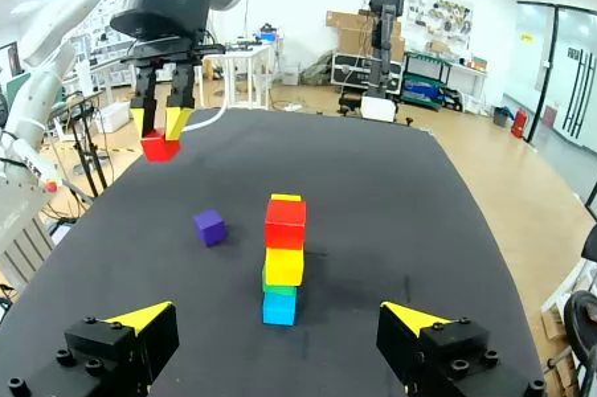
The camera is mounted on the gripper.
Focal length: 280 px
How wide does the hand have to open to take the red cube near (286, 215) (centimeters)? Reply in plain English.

Side to side, the width of the red cube near (286, 215) is about 3.0 centimeters.

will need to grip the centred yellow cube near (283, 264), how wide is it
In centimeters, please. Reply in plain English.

Side to side, the width of the centred yellow cube near (283, 264) is about 3.0 centimeters.

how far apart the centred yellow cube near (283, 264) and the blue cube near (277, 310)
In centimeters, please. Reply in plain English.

The actual distance between the centred yellow cube near (283, 264) and the blue cube near (277, 310) is close to 6.0 centimeters.

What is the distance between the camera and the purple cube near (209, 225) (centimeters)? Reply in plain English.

In this image, the depth of the purple cube near (209, 225) is roughly 33.4 centimeters.

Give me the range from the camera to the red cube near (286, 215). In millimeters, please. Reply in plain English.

The red cube near (286, 215) has a depth from the camera of 220 millimeters.

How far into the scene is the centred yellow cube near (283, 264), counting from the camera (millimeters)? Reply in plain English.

From the viewpoint of this photo, the centred yellow cube near (283, 264) is 226 millimeters away.

